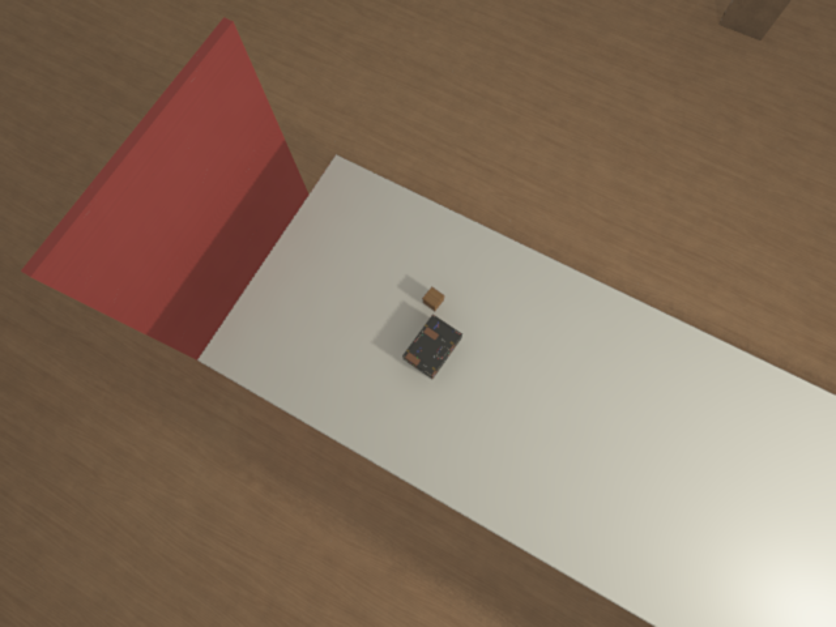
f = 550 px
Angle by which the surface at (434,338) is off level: 0 degrees
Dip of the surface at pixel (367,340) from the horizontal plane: 0 degrees
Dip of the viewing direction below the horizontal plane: 73 degrees
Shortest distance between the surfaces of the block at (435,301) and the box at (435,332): 15 millimeters
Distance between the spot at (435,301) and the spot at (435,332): 64 millimeters
